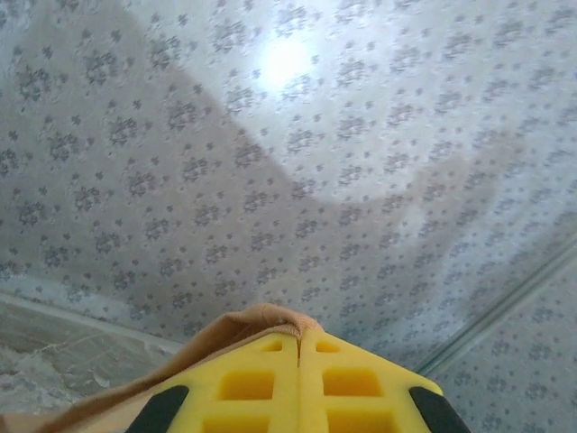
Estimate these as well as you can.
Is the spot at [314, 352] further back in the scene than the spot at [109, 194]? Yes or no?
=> No
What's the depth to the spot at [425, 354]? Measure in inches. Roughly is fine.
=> 39 in
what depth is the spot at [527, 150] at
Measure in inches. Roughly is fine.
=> 27 in
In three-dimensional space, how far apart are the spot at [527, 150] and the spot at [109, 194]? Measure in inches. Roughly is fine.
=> 30 in
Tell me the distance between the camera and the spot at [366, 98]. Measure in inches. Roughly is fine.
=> 22 in
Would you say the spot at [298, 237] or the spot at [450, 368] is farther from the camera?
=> The spot at [450, 368]
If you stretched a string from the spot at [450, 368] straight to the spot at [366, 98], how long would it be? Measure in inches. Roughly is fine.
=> 31 in
